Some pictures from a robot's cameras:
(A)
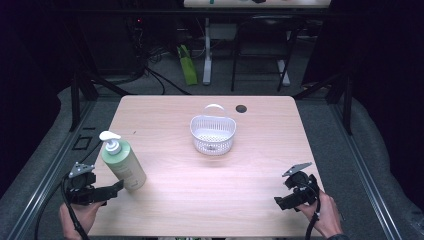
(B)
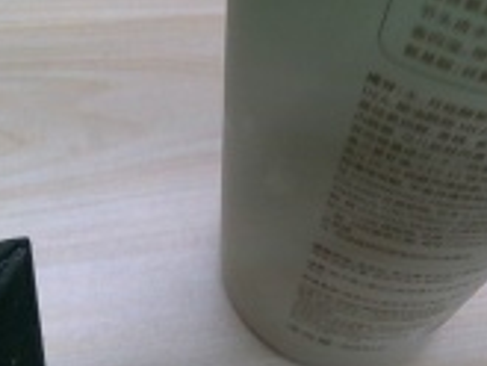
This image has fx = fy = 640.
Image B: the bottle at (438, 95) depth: 87 mm
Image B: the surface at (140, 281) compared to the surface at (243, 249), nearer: the surface at (243, 249)
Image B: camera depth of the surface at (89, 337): 197 mm
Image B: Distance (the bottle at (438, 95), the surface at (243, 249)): 88 mm
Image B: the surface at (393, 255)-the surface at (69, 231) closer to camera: the surface at (393, 255)
